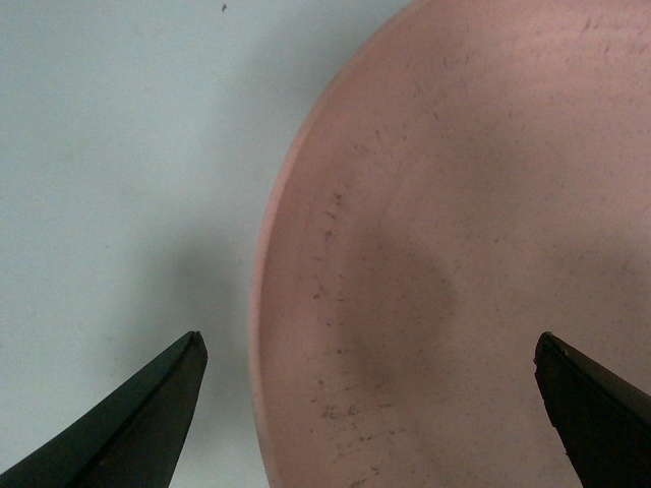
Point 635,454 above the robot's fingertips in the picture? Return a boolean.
false
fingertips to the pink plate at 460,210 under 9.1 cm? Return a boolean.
true
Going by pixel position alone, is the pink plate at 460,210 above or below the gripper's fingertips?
above
